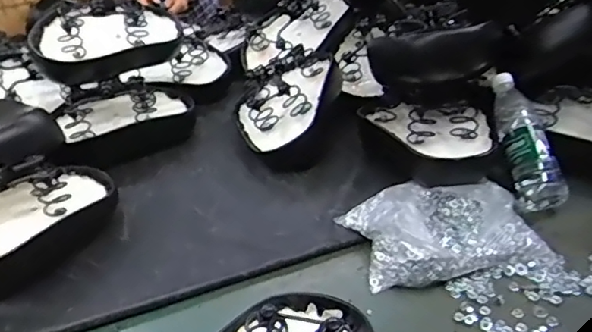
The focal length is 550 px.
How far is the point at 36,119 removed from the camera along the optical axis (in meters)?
0.865

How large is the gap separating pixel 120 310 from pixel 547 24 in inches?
29.59

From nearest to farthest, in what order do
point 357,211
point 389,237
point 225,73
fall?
point 389,237
point 357,211
point 225,73

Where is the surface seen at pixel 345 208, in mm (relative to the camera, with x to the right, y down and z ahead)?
(75, 65, 837)

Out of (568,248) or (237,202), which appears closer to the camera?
(568,248)

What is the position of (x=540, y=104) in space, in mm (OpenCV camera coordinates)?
(394, -99, 894)

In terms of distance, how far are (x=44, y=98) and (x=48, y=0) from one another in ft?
4.181

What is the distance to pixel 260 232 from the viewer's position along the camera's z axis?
803 millimetres

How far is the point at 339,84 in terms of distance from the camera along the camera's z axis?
1.081 m

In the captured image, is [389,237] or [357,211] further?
[357,211]

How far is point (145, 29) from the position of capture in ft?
3.519

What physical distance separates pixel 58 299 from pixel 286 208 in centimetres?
34.1

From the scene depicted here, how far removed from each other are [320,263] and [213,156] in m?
0.335

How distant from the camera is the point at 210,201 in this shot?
902 millimetres

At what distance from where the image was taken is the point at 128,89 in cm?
104.6

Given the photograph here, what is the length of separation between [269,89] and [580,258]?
603mm

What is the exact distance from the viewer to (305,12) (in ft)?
3.905

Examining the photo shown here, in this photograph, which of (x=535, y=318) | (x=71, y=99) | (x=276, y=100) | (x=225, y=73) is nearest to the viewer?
(x=535, y=318)

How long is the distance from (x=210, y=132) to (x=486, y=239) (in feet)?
1.910

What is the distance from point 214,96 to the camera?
1.243 m

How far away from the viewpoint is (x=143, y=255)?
793mm

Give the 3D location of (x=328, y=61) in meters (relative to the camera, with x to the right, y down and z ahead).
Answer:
(0.060, -0.195, 1.025)
